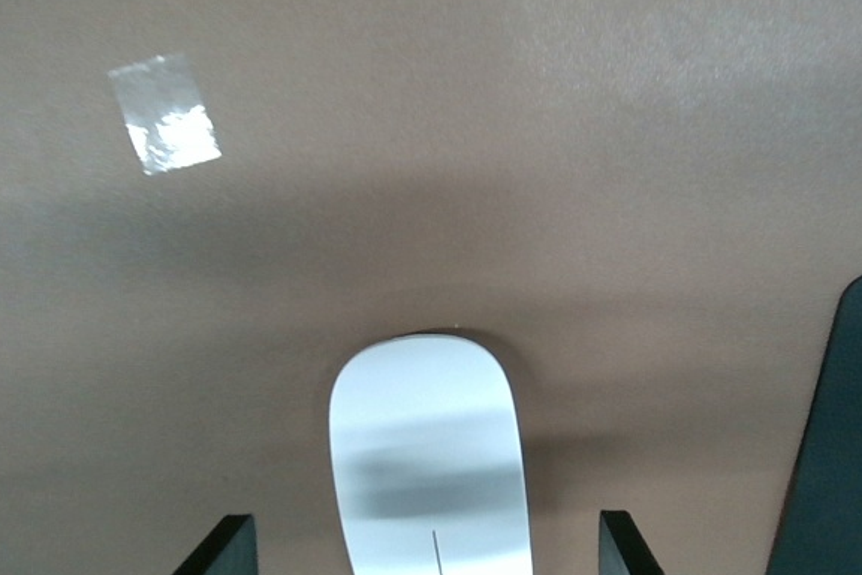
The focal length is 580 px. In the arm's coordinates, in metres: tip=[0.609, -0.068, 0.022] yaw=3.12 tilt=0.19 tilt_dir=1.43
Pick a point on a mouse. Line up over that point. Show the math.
Mouse: at (424, 426)
Going straight down, the gripper lands at: (435, 488)
Gap right in the image ≈ -0.003 m
Gap up in the image ≈ 0.020 m
Image right, in the arm's axes = (cos(yaw), sin(yaw)) = (cos(3.12), sin(3.12)) = (-1.000, 0.022)
Image up, in the arm's axes = (-sin(yaw), cos(yaw)) = (-0.022, -1.000)
Move = gap right * image right + gap up * image up = -0.003 * (-1.000, 0.022) + 0.020 * (-0.022, -1.000) = (0.003, -0.020) m
Target = tip + move = (0.609, -0.068) + (0.003, -0.020) = (0.612, -0.088) m
Distance to move = sqrt(0.003^2 + (-0.020)^2) = 0.02022 m
Lined up to begin with (within 0.02 m)? 0.02022 >= 0.02, so no
